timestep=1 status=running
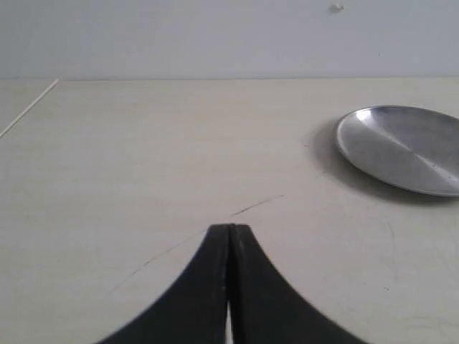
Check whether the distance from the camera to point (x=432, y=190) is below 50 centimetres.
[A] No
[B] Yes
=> B
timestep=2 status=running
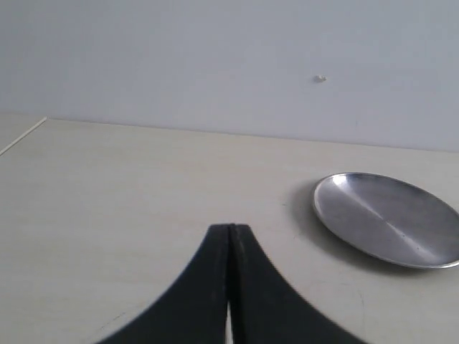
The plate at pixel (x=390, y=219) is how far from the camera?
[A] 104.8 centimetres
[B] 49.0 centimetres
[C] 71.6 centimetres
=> B
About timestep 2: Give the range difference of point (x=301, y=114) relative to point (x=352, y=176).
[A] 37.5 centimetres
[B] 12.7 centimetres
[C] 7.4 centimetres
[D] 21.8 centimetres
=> B
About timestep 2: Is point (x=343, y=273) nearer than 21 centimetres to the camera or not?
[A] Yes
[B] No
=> B
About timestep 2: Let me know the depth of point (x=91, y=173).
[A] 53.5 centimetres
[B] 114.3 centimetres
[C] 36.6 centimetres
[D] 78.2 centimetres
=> A
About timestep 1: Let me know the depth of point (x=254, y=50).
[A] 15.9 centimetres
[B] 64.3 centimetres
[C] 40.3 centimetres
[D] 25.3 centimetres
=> B
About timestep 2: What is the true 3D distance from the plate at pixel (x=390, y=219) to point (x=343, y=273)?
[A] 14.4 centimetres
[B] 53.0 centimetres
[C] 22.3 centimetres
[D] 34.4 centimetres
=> A
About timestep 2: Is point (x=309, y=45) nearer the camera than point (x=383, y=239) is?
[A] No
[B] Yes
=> A
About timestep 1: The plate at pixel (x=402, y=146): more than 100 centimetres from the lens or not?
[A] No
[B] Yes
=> A
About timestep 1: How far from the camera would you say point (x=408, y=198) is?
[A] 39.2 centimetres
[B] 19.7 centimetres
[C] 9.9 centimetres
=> A
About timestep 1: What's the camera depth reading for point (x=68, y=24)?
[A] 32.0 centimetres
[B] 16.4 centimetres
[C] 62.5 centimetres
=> C
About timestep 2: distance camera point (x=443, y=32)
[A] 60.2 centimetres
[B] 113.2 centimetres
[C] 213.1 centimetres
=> A
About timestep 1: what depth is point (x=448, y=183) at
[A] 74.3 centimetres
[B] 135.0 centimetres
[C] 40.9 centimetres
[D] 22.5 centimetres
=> C
